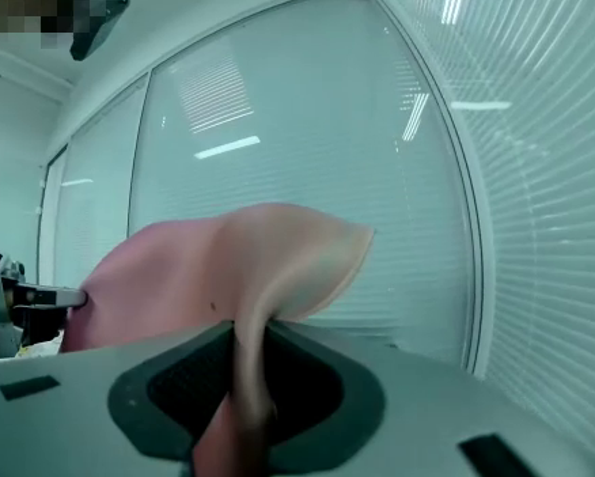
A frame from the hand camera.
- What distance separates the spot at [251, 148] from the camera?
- About 61.3 cm.
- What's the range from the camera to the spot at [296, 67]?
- Somewhere near 59.8 cm.
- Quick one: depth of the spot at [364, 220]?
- That's 54.2 cm.
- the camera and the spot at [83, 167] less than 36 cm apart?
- no
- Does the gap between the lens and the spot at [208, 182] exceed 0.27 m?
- yes
